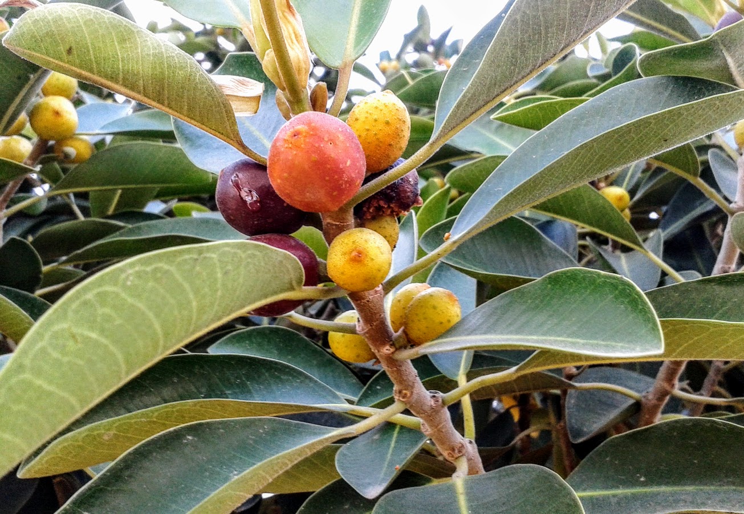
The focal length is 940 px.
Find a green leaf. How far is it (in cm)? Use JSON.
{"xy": [179, 405], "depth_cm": 22.3}
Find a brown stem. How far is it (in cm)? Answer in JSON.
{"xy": [411, 383], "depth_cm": 24.0}
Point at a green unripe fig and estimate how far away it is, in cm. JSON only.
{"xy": [358, 259], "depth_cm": 20.7}
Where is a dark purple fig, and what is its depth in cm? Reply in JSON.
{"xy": [253, 201], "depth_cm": 21.5}
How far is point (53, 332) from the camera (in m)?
0.16
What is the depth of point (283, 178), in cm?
19.8
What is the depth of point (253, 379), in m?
0.25
